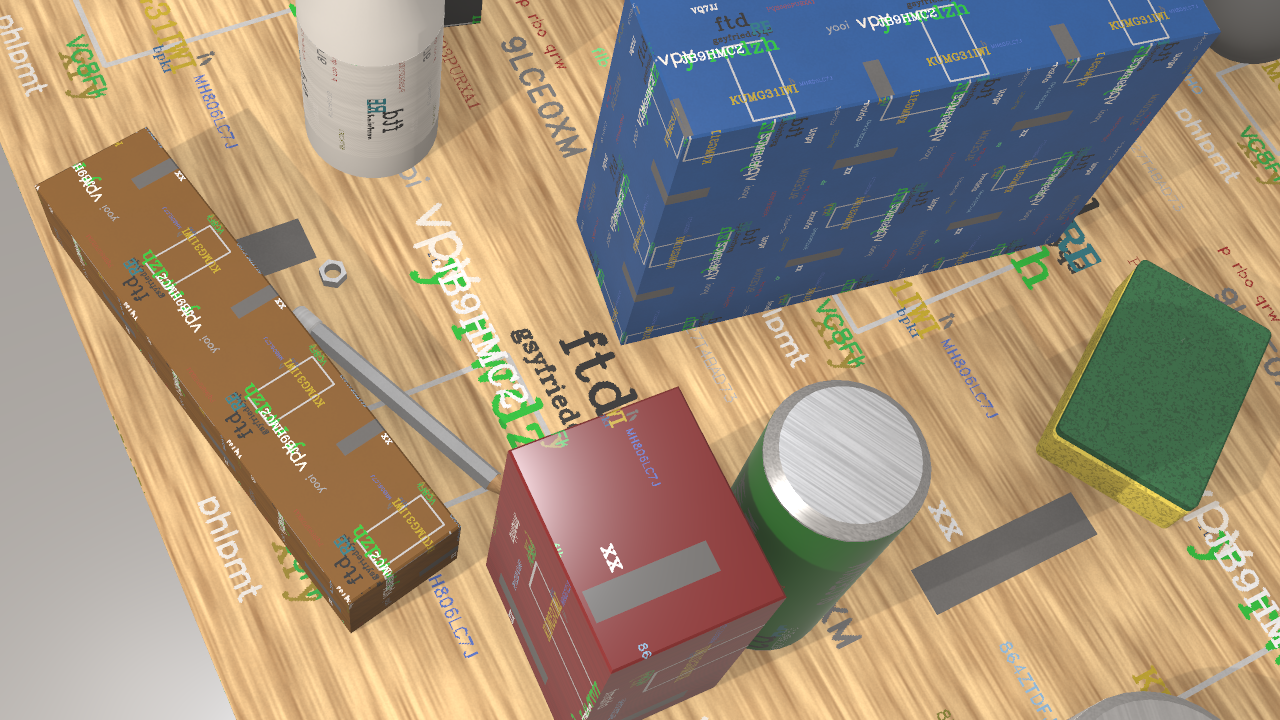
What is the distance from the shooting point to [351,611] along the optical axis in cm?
53.0

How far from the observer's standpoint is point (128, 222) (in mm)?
569

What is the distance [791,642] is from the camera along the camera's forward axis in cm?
56.8

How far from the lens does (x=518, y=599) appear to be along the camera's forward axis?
0.54 m

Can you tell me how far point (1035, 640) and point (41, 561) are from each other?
86.4 centimetres

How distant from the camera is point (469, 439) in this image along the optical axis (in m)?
0.59

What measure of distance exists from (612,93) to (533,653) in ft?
0.66

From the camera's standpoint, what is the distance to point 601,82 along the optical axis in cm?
67.4

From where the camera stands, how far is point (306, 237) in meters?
0.62

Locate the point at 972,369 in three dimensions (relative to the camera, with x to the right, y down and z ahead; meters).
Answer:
(0.139, 0.004, 0.640)

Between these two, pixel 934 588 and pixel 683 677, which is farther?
pixel 934 588

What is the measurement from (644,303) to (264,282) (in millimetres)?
143

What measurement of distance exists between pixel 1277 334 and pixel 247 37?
0.47 meters

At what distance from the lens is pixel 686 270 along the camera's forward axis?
575mm

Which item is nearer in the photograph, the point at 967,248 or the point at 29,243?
the point at 967,248

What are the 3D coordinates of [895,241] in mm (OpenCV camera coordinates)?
(102, -47, 615)

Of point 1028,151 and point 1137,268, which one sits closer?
point 1028,151
